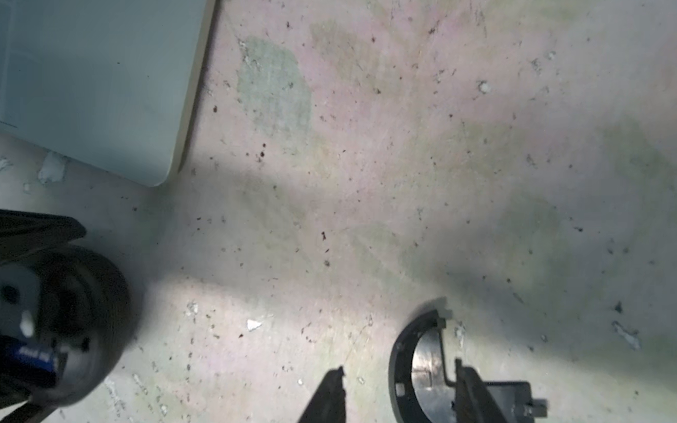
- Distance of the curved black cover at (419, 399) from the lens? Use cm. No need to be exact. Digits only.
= 14
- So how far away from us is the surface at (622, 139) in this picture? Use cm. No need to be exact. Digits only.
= 11
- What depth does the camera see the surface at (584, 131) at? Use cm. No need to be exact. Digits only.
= 11
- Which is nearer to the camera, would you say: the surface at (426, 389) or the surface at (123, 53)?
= surface at (426, 389)
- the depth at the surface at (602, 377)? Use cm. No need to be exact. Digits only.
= 12
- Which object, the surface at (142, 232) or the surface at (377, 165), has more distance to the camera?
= surface at (142, 232)
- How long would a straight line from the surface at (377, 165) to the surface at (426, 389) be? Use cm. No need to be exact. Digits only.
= 9
